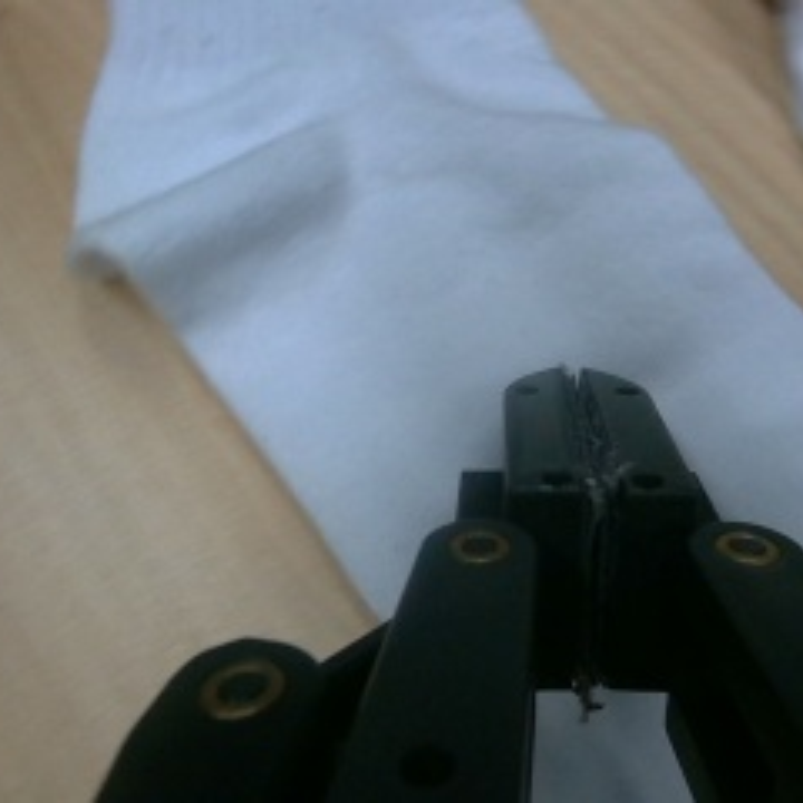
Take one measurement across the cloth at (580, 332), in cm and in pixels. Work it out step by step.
Physical size ≈ 8.4 cm
Edge pixels: (334, 546), (716, 215)
Apparent size = √((716 − 334)² + (546 − 215)²) = 505 px
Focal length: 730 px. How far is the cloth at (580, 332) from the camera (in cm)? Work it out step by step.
Depth = focal length × physical size / apparent size = 730 × 8.4 / 505 = 12.1 cm
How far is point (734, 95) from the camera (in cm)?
13.6
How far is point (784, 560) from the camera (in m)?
0.069
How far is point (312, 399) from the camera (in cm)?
11.5
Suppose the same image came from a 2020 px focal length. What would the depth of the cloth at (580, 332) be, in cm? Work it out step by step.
Depth = focal length × physical size / apparent size = 2020 × 8.4 / 505 = 33.6 cm
